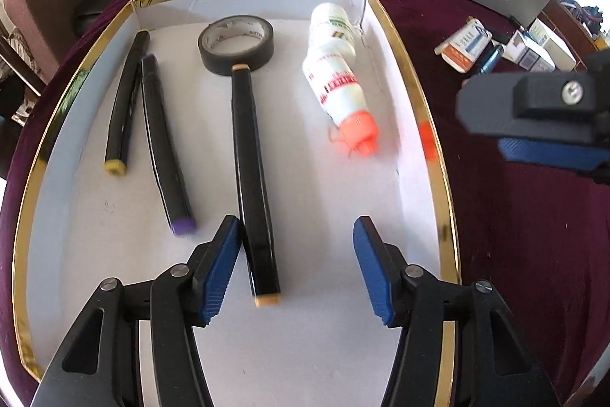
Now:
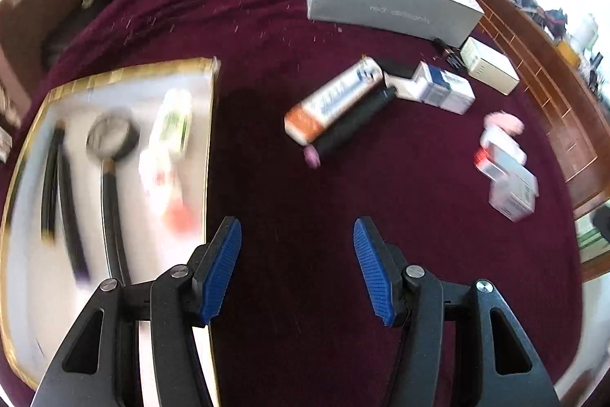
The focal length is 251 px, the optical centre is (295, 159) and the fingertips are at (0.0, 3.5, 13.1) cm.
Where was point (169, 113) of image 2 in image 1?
[334, 18]
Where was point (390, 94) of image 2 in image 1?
[499, 52]
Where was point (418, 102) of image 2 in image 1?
[516, 64]
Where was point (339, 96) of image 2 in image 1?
[472, 42]
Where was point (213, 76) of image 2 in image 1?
out of view
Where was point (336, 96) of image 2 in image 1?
[470, 41]
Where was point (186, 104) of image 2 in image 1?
[346, 17]
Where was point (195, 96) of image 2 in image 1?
[349, 14]
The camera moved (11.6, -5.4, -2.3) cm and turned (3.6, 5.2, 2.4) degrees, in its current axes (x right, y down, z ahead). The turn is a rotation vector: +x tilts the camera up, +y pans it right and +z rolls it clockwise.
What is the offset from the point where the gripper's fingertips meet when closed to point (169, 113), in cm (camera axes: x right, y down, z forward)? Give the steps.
Match in image 1: (334, 18)
Lens distortion: too large to triangulate
Depth ≈ 19.3 cm
Right of the camera ≈ -10.7 cm
Down from the camera ≈ -3.9 cm
From the fingertips = (right, down, depth) − fingertips = (-10.7, -3.9, 19.3) − (0.0, 3.5, 13.1) = (-10.7, -7.4, 6.2) cm
Is that point where the fingertips would close? no
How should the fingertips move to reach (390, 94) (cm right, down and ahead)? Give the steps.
Match in image 1: (499, 52)
Lens distortion: too large to triangulate
Depth ≈ 25.5 cm
Right of the camera ≈ 10.5 cm
Down from the camera ≈ -7.2 cm
From the fingertips = (right, down, depth) − fingertips = (10.5, -7.2, 25.5) − (0.0, 3.5, 13.1) = (10.5, -10.7, 12.4) cm
Is that point where the fingertips would close? no
